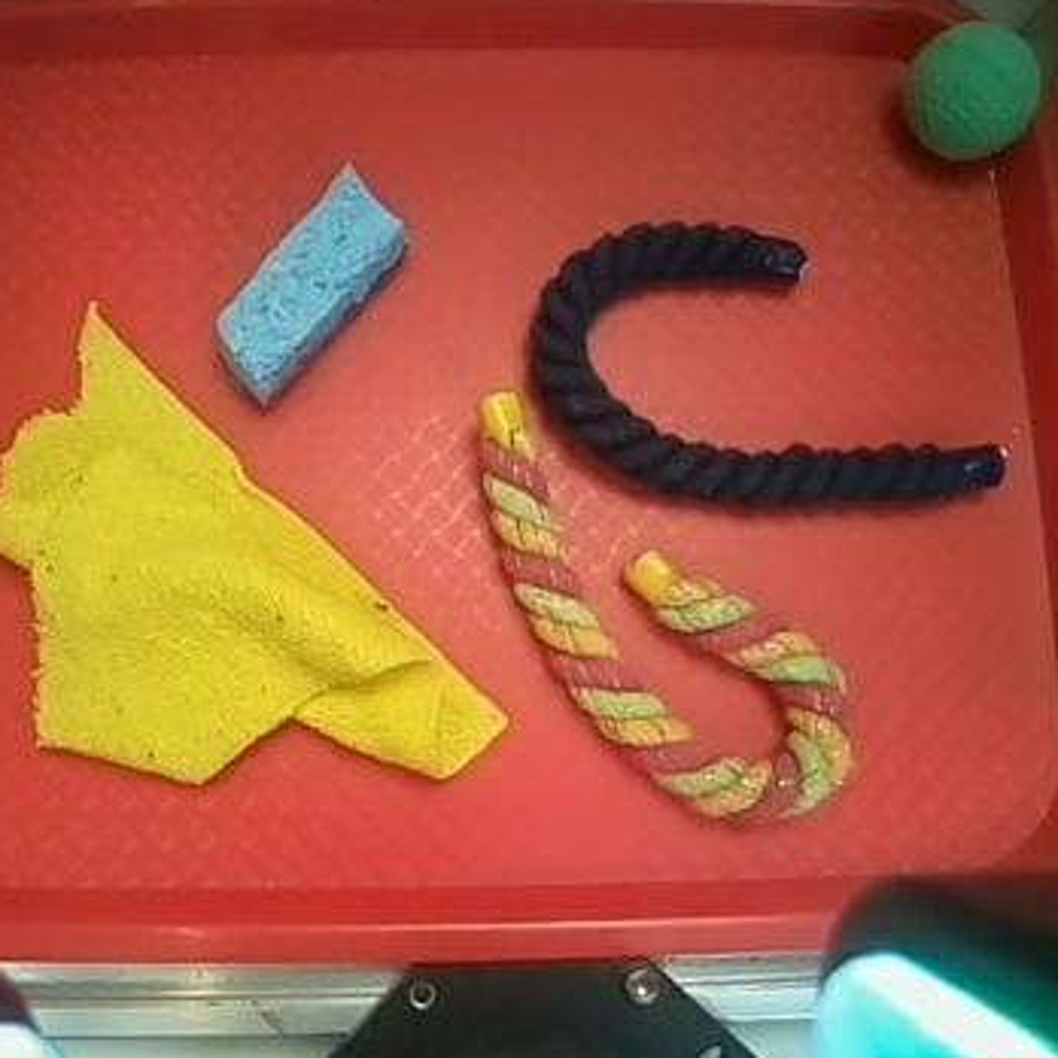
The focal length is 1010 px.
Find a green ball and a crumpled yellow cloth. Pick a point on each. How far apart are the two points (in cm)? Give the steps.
Green ball: at (974, 86), depth ≈ 28.0 cm
Crumpled yellow cloth: at (202, 594), depth ≈ 27.0 cm
Offset across the image ≈ 26.6 cm
Depth offset = 28.0 - 27.0 = 1.0 cm
Total distance = √(offset across the image² + depth offset²) = √(26.6² + 1.0²) = 26.6 cm
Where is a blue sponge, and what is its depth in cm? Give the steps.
Position in the image: (311, 284)
Edge pixels: (232, 368), (382, 204)
Apparent size = √((382 - 232)² + (368 - 204)²) = 222 px
Actual size ≈ 6.5 cm
Depth = focal length · actual size / apparent size = 1010 · 6.5 / 222 = 29.6 cm
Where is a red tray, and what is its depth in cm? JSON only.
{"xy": [439, 883], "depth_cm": 27.8}
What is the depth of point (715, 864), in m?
0.281
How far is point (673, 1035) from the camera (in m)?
0.249
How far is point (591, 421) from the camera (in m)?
0.285
